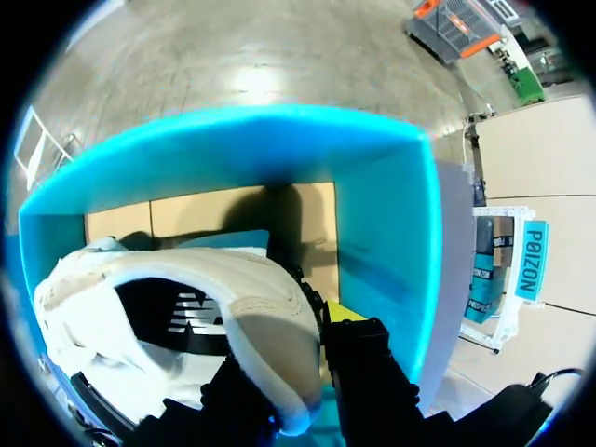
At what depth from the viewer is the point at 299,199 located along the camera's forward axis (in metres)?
0.20

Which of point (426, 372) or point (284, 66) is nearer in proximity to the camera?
point (426, 372)

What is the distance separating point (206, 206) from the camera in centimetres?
18.1

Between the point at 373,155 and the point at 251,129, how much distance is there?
8.0cm

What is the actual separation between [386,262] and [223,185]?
155 millimetres

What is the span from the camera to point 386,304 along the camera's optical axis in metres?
0.13

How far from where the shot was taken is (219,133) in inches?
2.71

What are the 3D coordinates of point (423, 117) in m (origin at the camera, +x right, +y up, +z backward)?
(0.930, 0.921, -1.234)

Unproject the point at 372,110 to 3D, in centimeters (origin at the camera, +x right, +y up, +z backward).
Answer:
(42.1, 80.6, -110.6)

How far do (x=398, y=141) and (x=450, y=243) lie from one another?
0.939ft

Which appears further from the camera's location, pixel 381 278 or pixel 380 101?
pixel 380 101

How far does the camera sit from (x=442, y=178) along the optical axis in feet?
0.89

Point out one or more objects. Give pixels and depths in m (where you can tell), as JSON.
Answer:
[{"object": "open teal cardboard shoebox", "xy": [384, 219], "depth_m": 0.130}, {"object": "white-and-grey mesh sneaker", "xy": [209, 300]}]

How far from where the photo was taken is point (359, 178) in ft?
0.51

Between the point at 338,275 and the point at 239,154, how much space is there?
0.17 meters

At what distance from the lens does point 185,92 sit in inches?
29.04

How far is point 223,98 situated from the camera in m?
0.85

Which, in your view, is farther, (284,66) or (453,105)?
(453,105)
